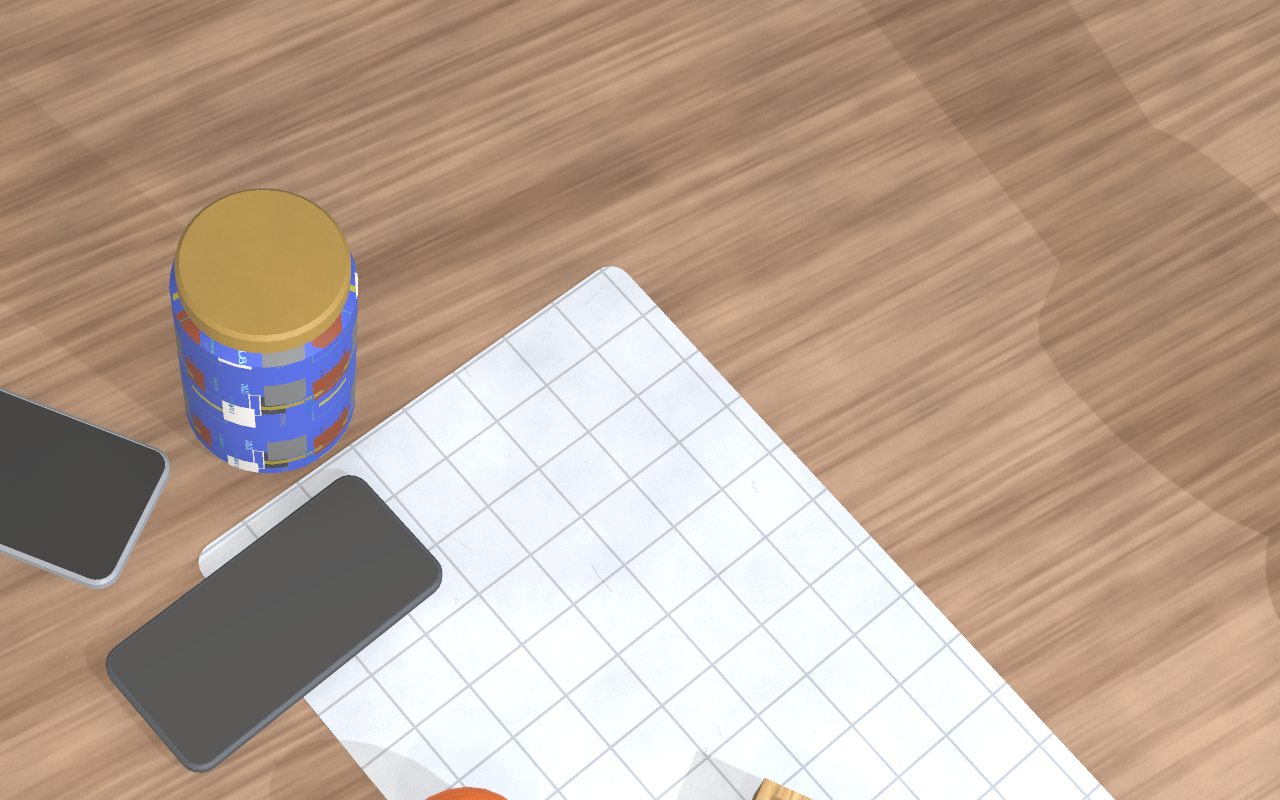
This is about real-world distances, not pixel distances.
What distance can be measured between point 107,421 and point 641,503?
0.845 feet

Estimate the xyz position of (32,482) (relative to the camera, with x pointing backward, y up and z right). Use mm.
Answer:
(-1027, -38, -282)

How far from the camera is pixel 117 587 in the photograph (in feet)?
3.343

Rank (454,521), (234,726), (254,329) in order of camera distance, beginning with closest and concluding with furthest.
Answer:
(254,329)
(234,726)
(454,521)

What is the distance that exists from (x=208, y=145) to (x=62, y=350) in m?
0.134

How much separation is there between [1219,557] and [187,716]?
0.506m

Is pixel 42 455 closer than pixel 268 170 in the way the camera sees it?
Yes

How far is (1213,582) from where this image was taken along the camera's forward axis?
1.092 meters

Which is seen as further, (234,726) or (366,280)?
(366,280)

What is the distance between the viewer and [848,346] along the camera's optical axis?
3.681 ft

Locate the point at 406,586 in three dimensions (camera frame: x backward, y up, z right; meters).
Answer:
(-1.027, -0.087, -0.108)

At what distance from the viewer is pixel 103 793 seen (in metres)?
0.978

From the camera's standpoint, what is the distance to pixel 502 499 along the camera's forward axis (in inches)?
41.76

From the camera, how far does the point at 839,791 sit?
3.348 feet

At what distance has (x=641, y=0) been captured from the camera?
3.925 ft

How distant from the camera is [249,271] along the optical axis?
0.940 meters

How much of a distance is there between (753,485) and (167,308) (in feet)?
0.982
